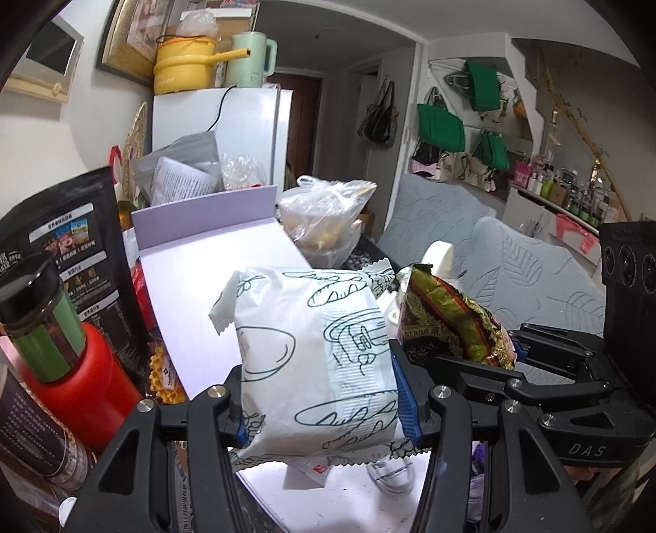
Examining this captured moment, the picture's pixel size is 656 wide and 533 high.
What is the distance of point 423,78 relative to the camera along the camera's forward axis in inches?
53.91

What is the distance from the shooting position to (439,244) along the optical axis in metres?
0.255

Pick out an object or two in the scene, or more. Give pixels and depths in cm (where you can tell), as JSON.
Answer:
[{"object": "white snack bag", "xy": [311, 361], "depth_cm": 7.0}, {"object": "black pouch", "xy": [78, 262]}, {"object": "yellow pot", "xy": [184, 69]}, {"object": "white fridge", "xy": [246, 131], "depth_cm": 74.7}, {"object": "red jar", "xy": [78, 389]}]

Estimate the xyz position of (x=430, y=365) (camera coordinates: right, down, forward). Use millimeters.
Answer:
(51, 43, 111)

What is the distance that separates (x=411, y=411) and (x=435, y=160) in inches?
80.39

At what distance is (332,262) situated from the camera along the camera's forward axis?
46.7cm

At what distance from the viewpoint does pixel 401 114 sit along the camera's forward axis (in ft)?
5.373

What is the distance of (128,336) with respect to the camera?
0.234m

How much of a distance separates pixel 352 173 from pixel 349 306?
9.638 ft

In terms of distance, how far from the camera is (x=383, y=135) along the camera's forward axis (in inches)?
73.05

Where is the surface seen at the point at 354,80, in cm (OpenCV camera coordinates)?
(33.9, -244.8, 242.2)

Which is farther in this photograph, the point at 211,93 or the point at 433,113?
the point at 433,113

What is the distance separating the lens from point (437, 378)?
0.358 feet

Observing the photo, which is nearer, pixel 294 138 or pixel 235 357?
pixel 235 357

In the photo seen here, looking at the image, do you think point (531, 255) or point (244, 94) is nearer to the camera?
point (531, 255)

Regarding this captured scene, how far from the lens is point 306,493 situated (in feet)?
0.613

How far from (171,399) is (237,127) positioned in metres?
0.839

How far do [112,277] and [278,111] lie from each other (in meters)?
0.814
